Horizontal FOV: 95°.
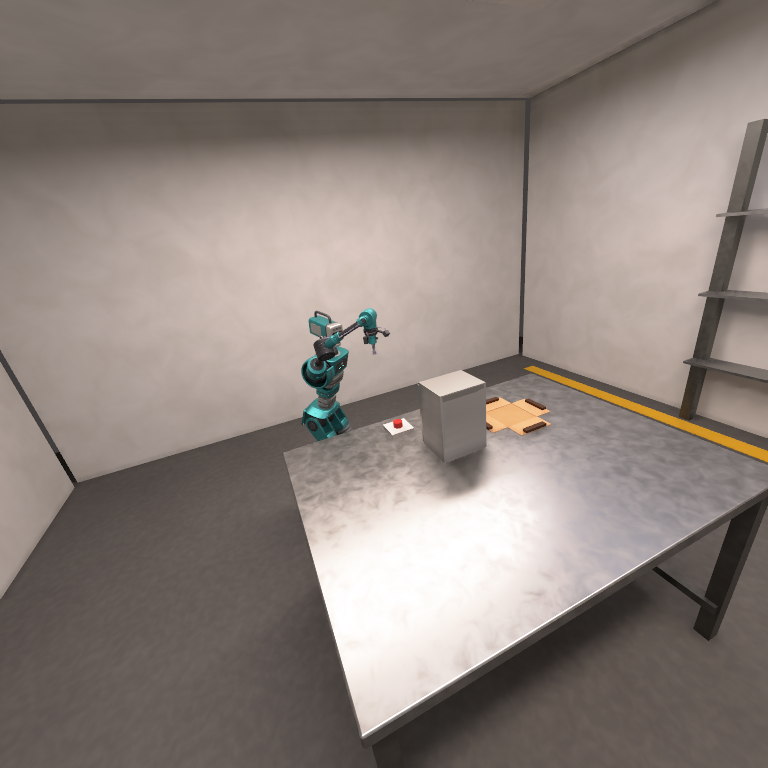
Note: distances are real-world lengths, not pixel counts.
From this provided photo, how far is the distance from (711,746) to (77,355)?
455.8 cm

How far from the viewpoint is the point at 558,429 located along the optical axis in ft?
5.346

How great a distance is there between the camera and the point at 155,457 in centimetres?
359.8

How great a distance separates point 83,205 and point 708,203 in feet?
16.065

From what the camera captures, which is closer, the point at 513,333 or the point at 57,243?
the point at 57,243

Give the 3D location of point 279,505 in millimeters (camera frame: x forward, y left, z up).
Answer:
(2729, 817, -950)

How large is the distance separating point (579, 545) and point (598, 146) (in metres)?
3.848

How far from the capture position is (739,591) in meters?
1.729

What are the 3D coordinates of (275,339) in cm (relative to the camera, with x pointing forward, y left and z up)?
(368.6, 114.6, 47.0)

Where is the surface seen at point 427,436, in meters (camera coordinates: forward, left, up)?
(1.600, -0.199, -0.241)

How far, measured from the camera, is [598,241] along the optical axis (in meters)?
3.562

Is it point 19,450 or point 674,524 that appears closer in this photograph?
point 674,524

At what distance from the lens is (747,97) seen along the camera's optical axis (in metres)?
2.364

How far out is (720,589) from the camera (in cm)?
145.0

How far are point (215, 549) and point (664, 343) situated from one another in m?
4.142

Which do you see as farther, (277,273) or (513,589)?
(277,273)

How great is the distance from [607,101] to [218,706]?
201.07 inches

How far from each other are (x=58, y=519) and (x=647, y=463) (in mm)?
4131

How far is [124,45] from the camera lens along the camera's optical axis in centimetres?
199.4

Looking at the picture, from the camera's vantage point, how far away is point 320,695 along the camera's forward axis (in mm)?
1550

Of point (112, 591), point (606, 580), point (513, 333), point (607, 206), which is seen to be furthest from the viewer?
point (513, 333)

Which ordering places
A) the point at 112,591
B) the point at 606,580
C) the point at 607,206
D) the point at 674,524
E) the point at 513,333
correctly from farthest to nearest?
the point at 513,333 > the point at 607,206 > the point at 112,591 > the point at 674,524 > the point at 606,580

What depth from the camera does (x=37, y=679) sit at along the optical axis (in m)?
1.763
